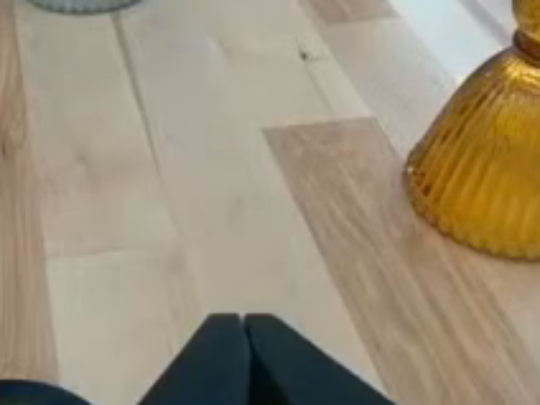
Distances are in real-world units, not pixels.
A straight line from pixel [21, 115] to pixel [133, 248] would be 3.7 inches long.
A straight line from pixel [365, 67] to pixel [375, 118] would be 1.6 inches long.
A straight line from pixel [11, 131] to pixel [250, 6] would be 6.0 inches long.
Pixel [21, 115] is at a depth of 13.4 inches.
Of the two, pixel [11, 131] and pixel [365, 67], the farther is pixel [365, 67].
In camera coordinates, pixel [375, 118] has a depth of 14.1 inches.
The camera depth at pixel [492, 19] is 17.0 inches.
